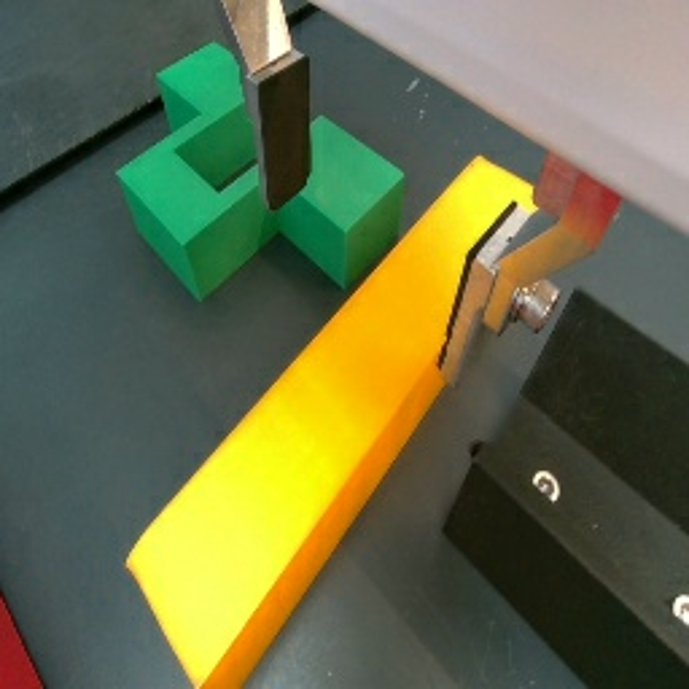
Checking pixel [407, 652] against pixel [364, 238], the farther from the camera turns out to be pixel [364, 238].
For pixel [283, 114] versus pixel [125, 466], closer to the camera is pixel [283, 114].
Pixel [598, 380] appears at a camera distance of 16.4 centimeters.
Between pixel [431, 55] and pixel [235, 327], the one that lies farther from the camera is pixel [235, 327].
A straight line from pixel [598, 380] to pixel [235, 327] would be 15.9 centimeters long.
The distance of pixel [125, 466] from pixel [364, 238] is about 13.2 centimeters.
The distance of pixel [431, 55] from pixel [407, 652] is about 13.6 centimeters.
